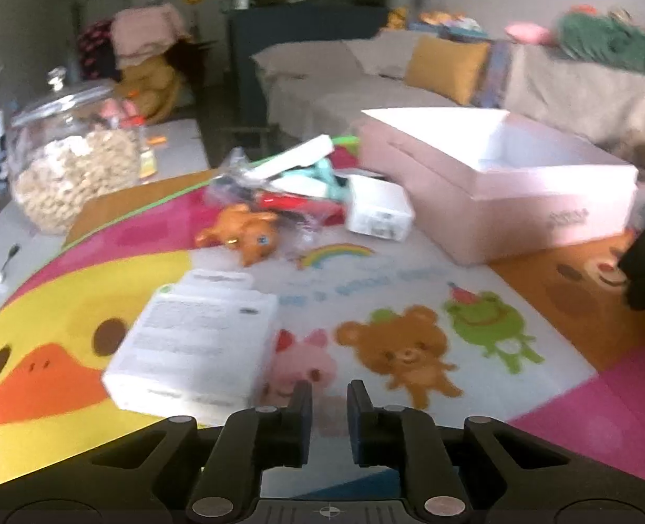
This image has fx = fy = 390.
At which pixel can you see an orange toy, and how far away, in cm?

(x=246, y=229), 25.8 cm

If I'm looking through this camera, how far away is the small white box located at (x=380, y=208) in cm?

roughly 27.4 cm

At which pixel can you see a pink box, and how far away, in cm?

(x=511, y=198), 23.5 cm

